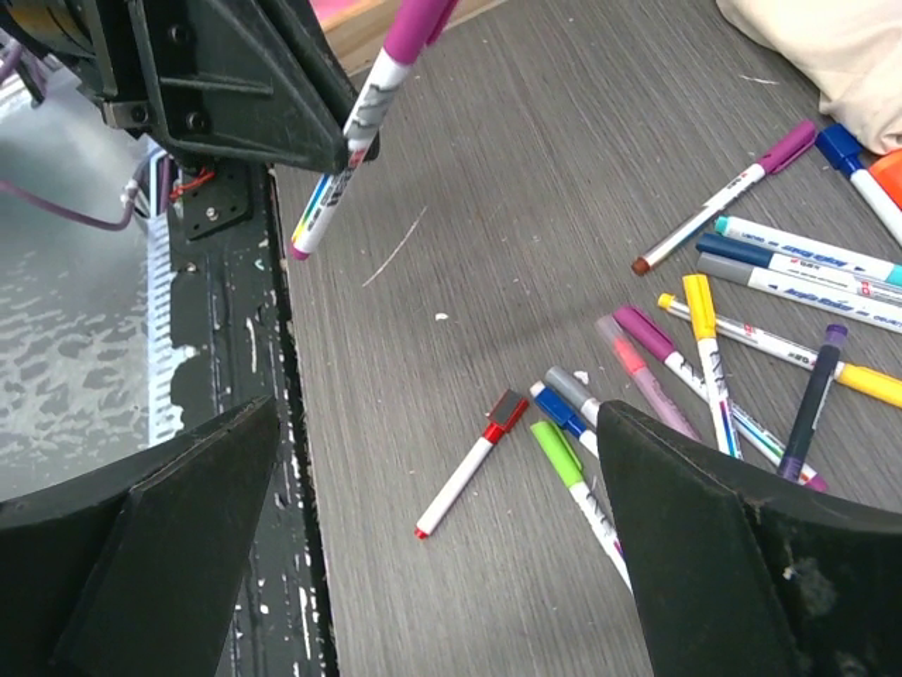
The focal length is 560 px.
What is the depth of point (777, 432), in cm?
29.4
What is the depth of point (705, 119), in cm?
37.7
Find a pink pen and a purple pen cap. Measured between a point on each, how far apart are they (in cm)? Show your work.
Pink pen: at (634, 358), depth ≈ 32.3 cm
Purple pen cap: at (799, 140), depth ≈ 33.9 cm
Offset in the image plane ≈ 17.3 cm
Depth offset = 33.9 - 32.3 = 1.6 cm
Distance = √(offset in the image plane² + depth offset²) = √(17.3² + 1.6²) = 17.4 cm
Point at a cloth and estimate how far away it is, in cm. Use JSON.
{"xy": [843, 43], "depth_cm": 32.2}
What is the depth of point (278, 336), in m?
0.431
